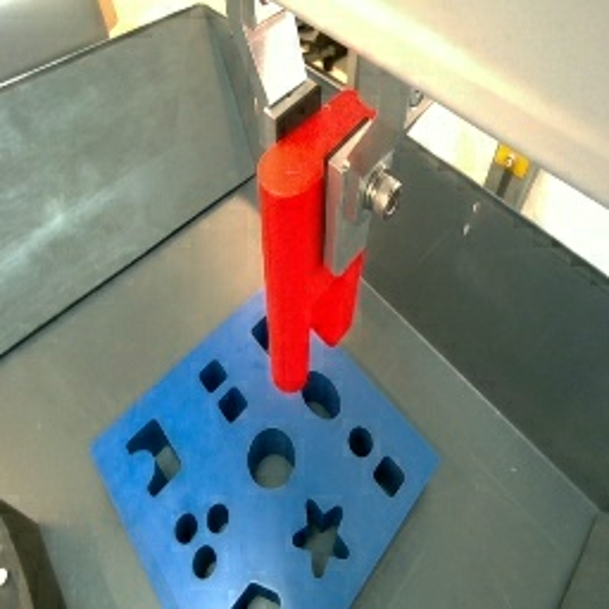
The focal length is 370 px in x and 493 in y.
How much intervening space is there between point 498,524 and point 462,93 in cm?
37.8

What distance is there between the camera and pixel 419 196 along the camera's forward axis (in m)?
0.409

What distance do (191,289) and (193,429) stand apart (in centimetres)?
18.2

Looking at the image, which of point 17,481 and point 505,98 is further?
point 17,481

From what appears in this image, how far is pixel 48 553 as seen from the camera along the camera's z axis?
340mm

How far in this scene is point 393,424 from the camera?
349 mm

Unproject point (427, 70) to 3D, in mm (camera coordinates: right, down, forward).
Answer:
(25, -34, 71)

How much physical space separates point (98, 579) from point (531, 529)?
1.323ft

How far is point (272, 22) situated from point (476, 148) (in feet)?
1.258

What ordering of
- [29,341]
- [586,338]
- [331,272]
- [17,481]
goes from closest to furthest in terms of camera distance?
1. [331,272]
2. [586,338]
3. [17,481]
4. [29,341]

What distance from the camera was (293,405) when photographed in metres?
0.357

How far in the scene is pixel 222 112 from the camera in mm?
573

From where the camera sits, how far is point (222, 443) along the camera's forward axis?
0.339 m

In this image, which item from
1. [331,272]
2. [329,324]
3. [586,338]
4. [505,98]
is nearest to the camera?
[505,98]

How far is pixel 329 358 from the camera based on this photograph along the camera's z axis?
382mm

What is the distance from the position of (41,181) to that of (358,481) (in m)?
0.454

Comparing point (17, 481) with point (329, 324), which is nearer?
point (329, 324)

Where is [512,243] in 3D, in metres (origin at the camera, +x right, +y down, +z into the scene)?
(0.206, -0.044, 0.353)

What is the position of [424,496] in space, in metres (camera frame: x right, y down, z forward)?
(0.126, 0.143, 0.365)

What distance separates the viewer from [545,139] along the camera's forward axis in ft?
0.203

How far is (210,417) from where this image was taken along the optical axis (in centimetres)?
35.0

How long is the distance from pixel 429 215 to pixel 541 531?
0.846 feet

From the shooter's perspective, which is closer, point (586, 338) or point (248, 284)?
point (586, 338)
